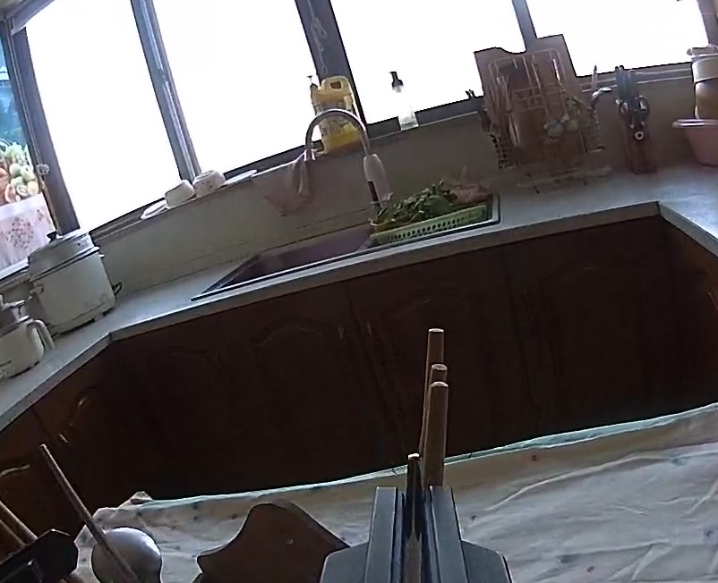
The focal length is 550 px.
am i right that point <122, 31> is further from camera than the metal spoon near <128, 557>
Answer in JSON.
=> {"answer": true}
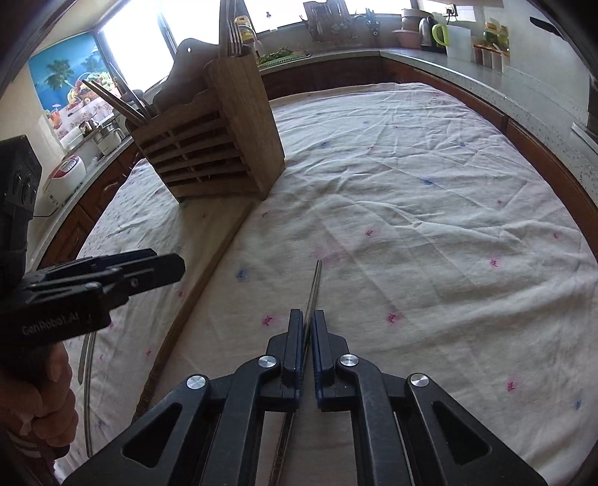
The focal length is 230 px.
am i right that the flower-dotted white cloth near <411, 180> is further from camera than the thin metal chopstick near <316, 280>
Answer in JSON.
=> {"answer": true}
